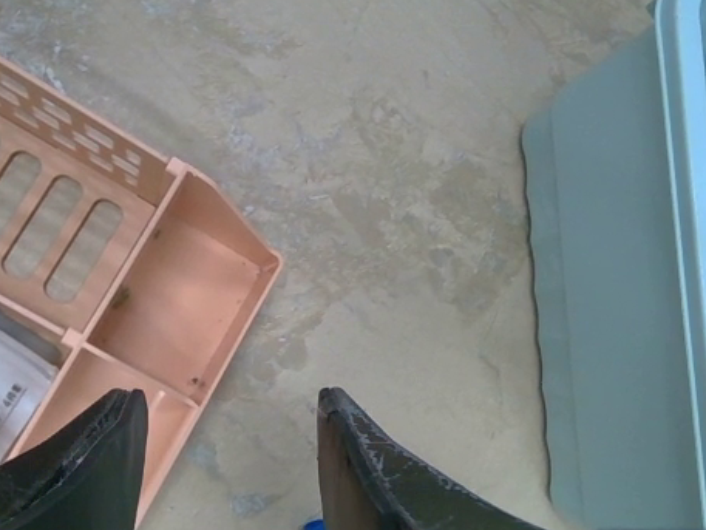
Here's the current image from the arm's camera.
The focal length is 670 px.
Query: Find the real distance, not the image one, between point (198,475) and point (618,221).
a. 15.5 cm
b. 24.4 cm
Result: b
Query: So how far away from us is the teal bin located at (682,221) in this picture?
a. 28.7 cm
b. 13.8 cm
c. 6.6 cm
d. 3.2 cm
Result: a
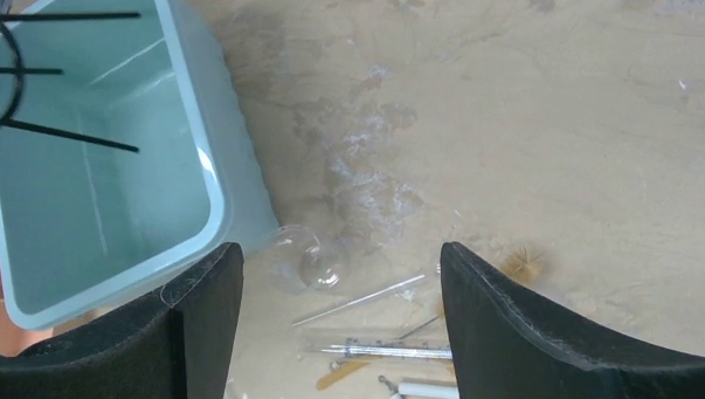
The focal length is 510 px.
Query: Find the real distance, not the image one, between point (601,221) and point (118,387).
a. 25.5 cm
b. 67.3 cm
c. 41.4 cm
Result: c
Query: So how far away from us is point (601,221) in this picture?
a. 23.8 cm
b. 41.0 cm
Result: b
